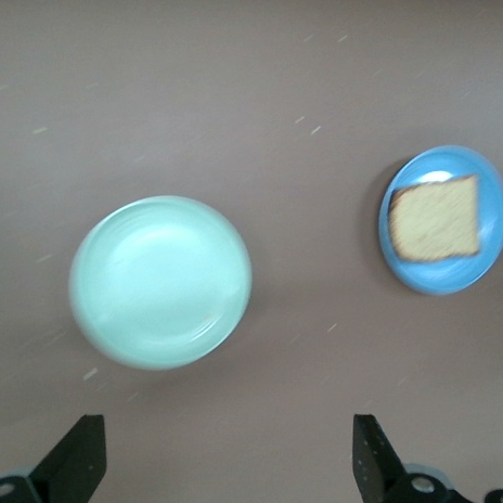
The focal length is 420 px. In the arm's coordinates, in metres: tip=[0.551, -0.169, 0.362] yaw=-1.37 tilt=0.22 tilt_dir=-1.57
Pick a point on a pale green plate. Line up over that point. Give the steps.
Pale green plate: at (160, 273)
Going straight down, the gripper lands at: (184, 278)
Offset right in the image ≈ -0.027 m
Offset up in the image ≈ 0.007 m
Image right, in the arm's axes = (cos(yaw), sin(yaw)) = (cos(-1.37), sin(-1.37)) = (0.199, -0.980)
Image up, in the arm's axes = (-sin(yaw), cos(yaw)) = (0.980, 0.199)
Move = offset right × image right + offset up × image up = -0.027 × (0.199, -0.980) + 0.007 × (0.980, 0.199) = (0.001, 0.028) m
Goal = tip + move = (0.551, -0.169) + (0.001, 0.028) = (0.552, -0.141) m
Distance to move = √(0.001² + 0.028²) = 0.028 m
Lined up before the move (within 0.02 m)? 0.028 ≥ 0.02, so no
